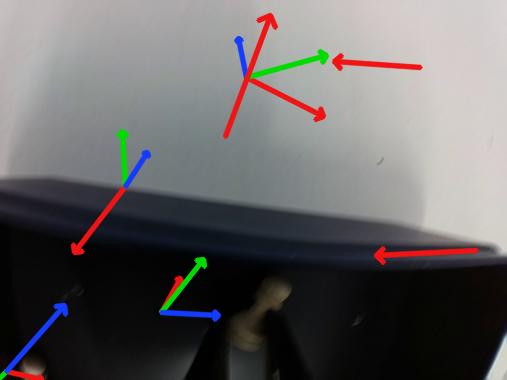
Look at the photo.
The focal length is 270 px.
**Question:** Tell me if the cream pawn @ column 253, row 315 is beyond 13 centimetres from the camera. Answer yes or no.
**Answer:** no

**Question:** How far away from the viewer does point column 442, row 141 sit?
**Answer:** Its depth is about 11.6 centimetres.

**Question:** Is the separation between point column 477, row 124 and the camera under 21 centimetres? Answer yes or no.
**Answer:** yes

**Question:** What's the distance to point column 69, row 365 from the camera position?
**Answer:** Depth: 8.8 centimetres.

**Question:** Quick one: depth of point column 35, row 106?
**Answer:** I'd estimate 8.3 centimetres.

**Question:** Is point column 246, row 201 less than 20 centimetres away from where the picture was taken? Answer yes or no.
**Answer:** yes

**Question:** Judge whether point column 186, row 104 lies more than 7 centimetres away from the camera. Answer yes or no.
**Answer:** yes

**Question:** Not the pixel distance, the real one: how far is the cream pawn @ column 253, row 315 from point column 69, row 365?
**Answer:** Somewhere around 9.1 centimetres.

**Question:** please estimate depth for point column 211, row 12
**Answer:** Close to 9.4 centimetres.

